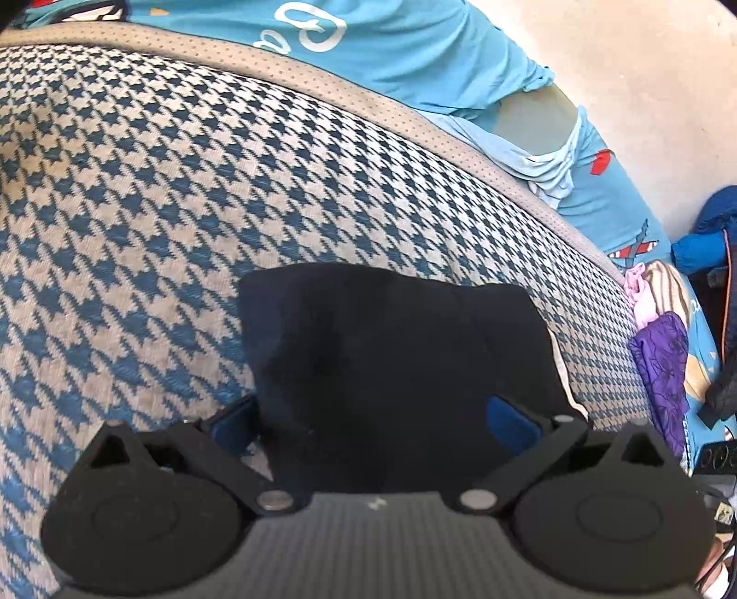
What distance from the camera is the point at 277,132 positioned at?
0.228 meters

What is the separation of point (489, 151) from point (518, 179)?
75 mm

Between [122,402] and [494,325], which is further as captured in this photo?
[494,325]

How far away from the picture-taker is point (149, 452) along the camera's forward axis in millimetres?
75

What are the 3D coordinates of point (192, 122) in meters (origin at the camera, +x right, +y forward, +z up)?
(-0.129, 0.187, 0.137)

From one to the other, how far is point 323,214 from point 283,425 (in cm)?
14.7

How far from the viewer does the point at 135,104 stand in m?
0.164

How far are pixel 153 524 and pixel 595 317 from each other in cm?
53.9

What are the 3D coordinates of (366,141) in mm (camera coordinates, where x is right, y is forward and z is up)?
(-9, 285, 161)

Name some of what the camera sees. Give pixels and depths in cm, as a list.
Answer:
- teal printed bedsheet [415,51]: 28.5 cm
- blue-and-beige houndstooth mat [138,208]: 14.8 cm
- purple cloth [663,369]: 43.6 cm
- folded black garment [392,350]: 16.2 cm

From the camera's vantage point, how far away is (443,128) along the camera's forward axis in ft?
1.139

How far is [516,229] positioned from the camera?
378 millimetres

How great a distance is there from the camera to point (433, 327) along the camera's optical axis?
18.0 cm

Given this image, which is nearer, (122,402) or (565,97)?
(122,402)

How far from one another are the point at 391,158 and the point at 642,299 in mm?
666

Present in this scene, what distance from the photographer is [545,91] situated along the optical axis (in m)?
0.343

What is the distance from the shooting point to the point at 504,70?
0.312 metres

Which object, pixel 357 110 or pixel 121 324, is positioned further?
pixel 357 110
